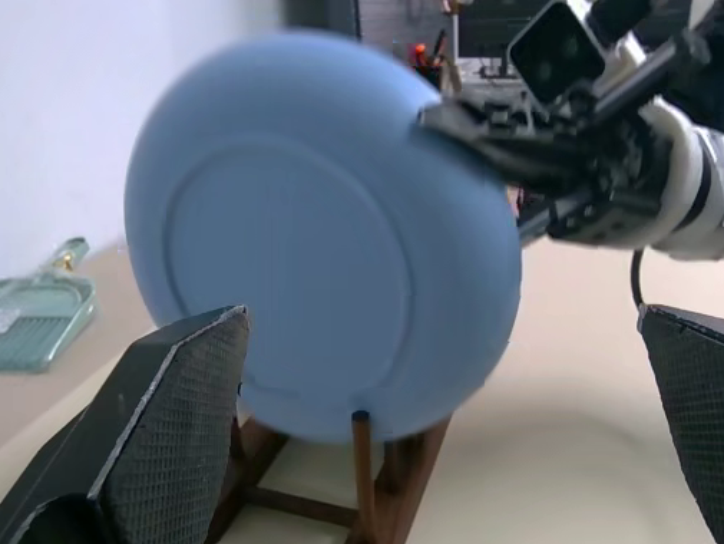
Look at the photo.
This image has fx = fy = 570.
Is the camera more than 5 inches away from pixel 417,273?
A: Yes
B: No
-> A
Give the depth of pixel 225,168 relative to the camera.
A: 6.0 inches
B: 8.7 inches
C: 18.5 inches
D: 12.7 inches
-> B
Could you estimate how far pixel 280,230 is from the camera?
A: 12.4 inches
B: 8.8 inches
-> B
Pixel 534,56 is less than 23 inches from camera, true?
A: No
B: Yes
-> B
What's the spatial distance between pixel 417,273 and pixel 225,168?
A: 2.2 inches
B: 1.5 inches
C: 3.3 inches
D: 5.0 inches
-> C
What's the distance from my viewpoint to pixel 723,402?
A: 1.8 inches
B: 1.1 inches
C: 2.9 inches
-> C
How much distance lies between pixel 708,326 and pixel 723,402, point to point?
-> 0.4 inches
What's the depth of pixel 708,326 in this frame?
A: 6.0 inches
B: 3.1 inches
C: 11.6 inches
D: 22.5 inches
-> B
